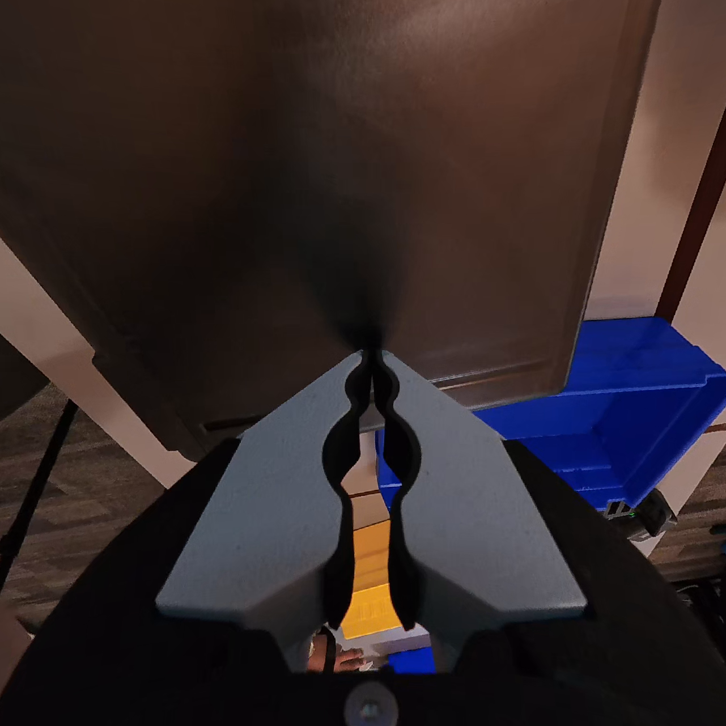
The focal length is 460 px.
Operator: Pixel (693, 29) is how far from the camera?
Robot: Approx. 0.289 m.
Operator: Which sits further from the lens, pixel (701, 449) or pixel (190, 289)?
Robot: Pixel (701, 449).
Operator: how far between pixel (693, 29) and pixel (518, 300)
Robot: Approx. 0.274 m.
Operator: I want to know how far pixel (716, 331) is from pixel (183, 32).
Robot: Approx. 0.553 m.
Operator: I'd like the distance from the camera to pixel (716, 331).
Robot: Approx. 0.471 m.
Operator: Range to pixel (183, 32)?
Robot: Approx. 0.093 m.
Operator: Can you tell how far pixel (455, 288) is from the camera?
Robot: Approx. 0.140 m.
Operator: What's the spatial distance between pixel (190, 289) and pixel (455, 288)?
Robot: Approx. 0.077 m.
